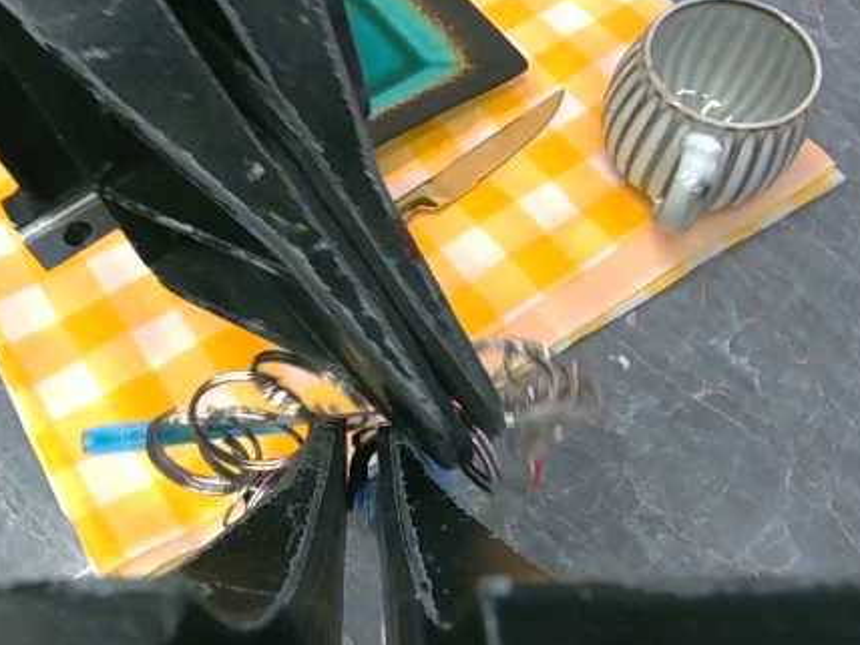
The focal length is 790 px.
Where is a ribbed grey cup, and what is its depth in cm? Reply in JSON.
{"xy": [712, 91], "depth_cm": 42.2}
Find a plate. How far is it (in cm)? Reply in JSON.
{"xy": [431, 51], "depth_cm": 46.2}
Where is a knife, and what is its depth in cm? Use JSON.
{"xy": [431, 195], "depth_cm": 42.9}
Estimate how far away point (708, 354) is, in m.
0.393
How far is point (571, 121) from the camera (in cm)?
45.2
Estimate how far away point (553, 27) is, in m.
0.484
